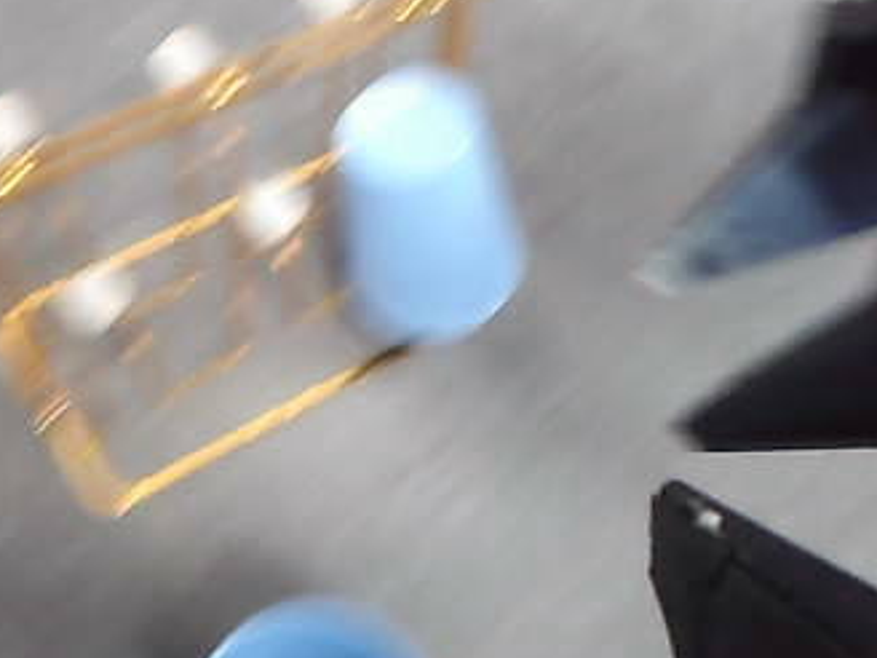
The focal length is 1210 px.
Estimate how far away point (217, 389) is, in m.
0.61
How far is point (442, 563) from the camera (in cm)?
55.1
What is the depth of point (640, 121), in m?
0.70
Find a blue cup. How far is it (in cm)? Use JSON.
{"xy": [431, 239], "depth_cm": 52.3}
